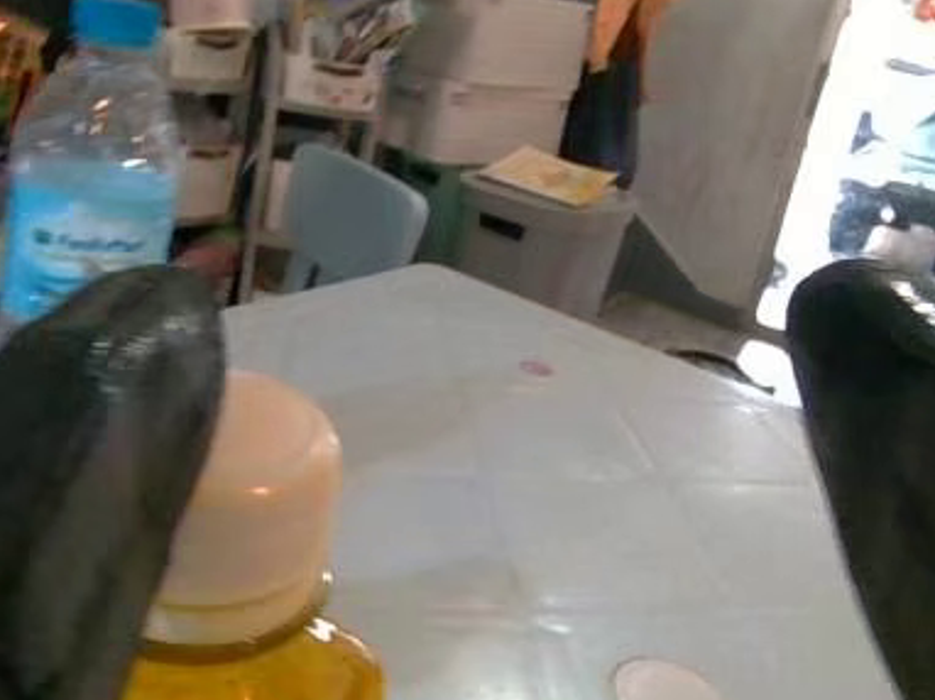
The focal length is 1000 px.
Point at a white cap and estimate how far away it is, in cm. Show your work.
Pixel: (250, 551)
Edges: (221, 644), (303, 398)
Apparent span = sqrt((303 - 221)^2 + (644 - 398)^2) = 259 px
Actual span: about 2.9 cm
Distance from the camera = focal length * actual span / apparent span = 1000 * 2.9 / 259 = 11.2 cm
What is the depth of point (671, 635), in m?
0.41
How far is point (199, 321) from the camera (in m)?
0.09
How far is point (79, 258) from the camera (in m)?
0.35
